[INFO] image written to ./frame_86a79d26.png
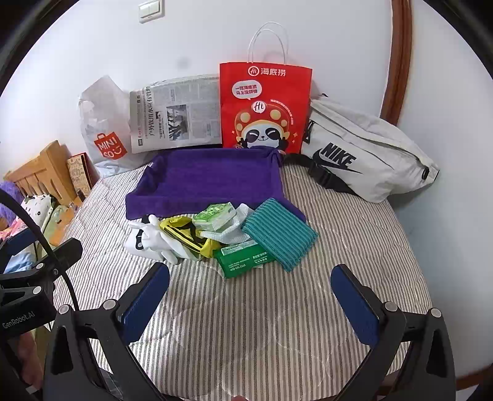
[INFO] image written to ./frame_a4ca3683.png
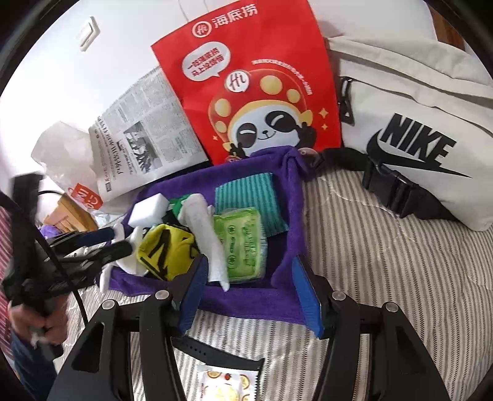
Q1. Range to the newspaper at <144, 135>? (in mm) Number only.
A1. 304

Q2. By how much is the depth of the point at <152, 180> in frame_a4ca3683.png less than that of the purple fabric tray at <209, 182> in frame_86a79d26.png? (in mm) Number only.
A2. 100

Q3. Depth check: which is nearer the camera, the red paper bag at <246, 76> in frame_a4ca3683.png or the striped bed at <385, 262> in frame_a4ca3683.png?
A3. striped bed

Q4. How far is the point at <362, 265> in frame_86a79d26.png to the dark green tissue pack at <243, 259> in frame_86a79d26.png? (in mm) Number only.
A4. 230

